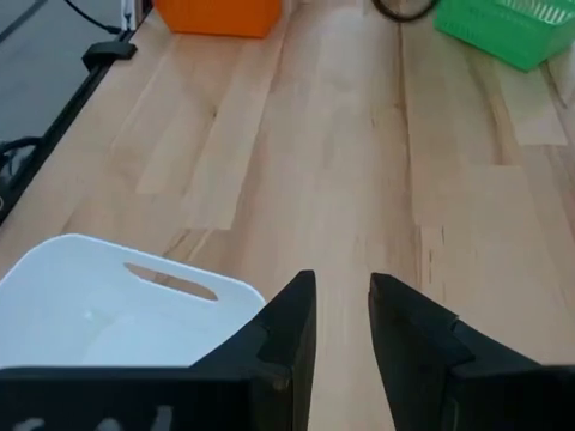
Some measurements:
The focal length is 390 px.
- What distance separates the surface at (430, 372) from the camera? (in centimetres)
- It's 6.6 cm away.
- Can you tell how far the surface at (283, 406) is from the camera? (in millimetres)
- Estimated at 54 mm.
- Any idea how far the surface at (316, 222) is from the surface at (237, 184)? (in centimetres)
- approx 7.8 cm
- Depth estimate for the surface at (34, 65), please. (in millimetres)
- 2138 mm or so.
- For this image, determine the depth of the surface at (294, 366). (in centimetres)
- It's 6.2 cm away.
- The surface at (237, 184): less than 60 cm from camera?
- Yes
